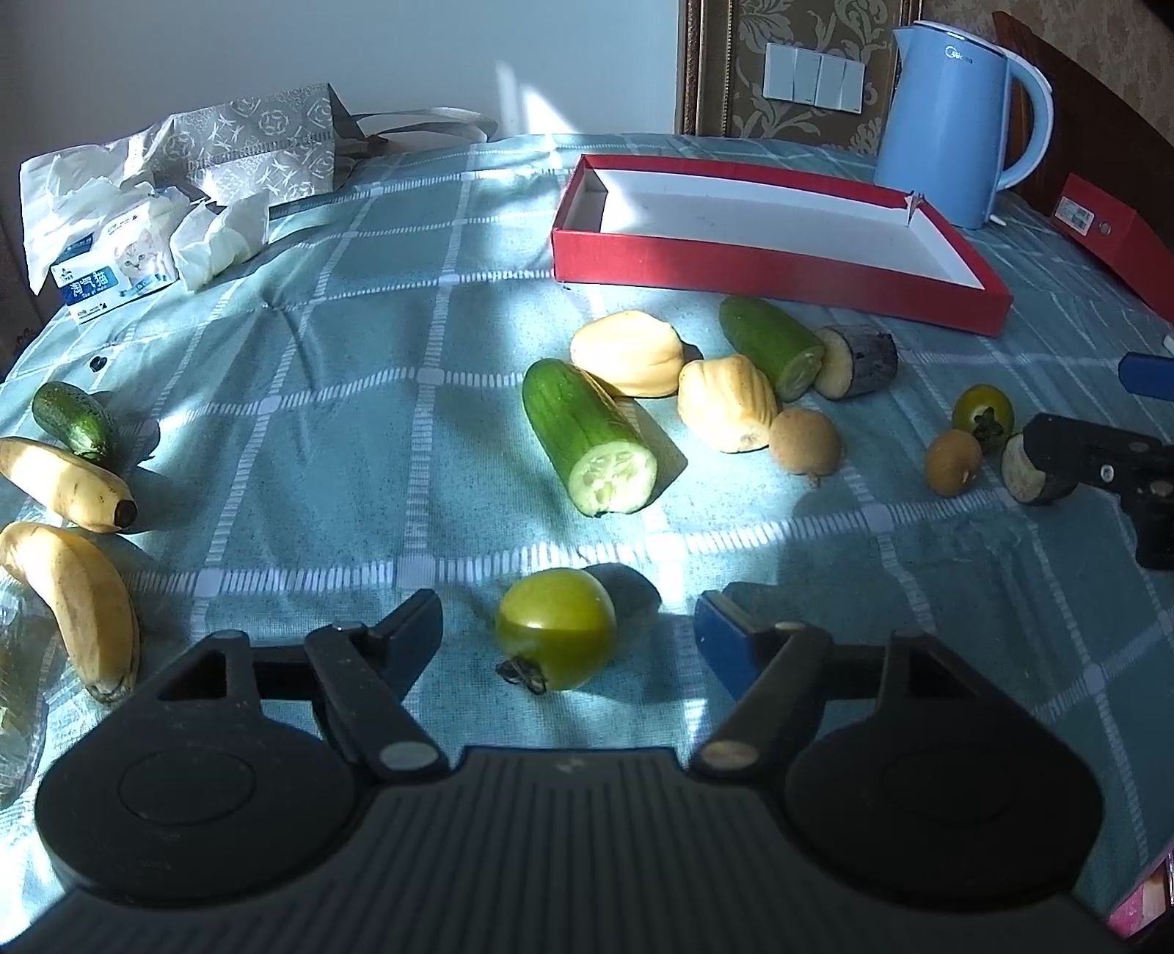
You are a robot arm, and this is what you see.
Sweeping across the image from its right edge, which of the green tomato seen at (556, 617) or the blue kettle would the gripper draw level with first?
the blue kettle
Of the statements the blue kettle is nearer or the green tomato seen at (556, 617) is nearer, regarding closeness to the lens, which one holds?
the green tomato is nearer
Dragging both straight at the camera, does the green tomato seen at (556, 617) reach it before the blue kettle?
yes
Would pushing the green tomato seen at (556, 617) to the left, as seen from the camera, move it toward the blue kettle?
no
